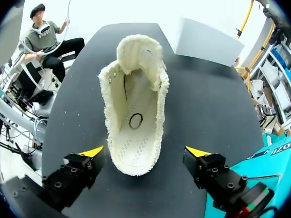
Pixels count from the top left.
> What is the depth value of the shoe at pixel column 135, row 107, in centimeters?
Approx. 20.2 centimeters
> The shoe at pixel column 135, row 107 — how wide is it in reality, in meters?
Approx. 0.075 meters
